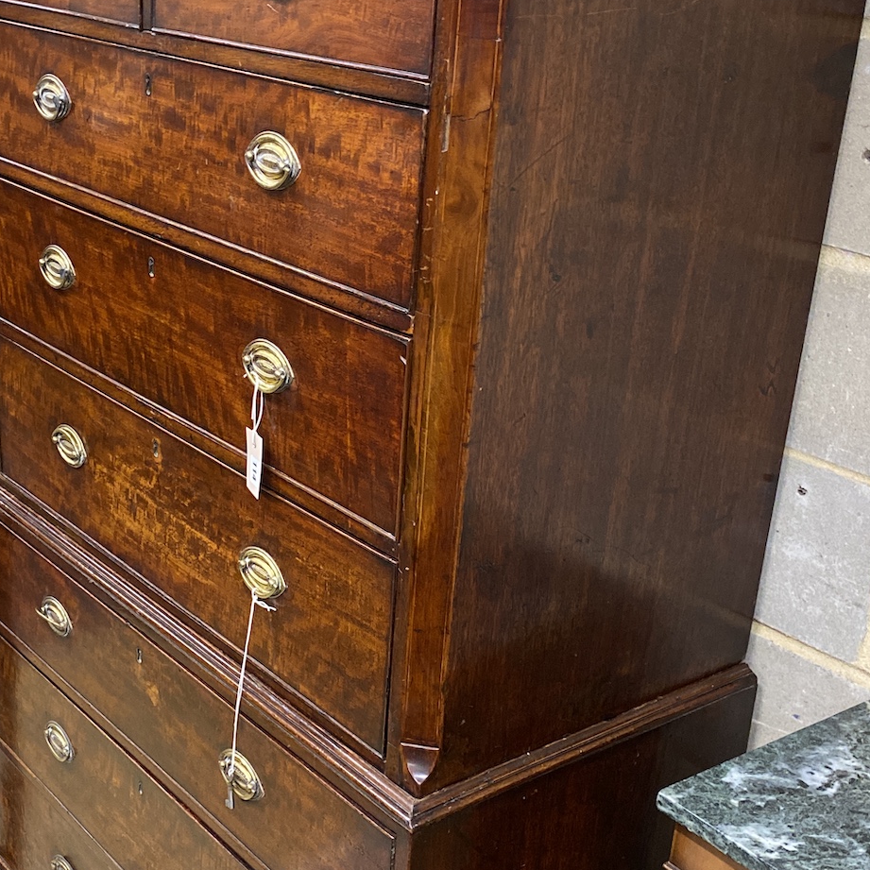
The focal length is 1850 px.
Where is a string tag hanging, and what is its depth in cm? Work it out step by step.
Location: (254, 441)
Edge pixels: (254, 495), (255, 385)
Span in the image = sqrt((255 - 254)**2 + (495 - 385)**2) = 110 px
Real span ~ 12.4 cm
Depth = focal length * real span / span in the image = 1850 * 12.4 / 110 = 208.5 cm
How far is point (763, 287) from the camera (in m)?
2.11
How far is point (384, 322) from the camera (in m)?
1.90
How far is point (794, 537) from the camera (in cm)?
228.1
